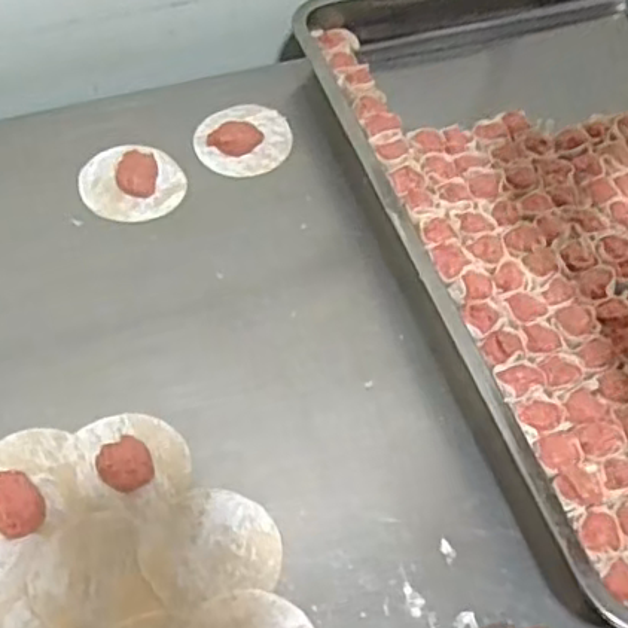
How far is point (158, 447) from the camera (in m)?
0.540
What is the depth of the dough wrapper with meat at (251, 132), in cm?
72.9
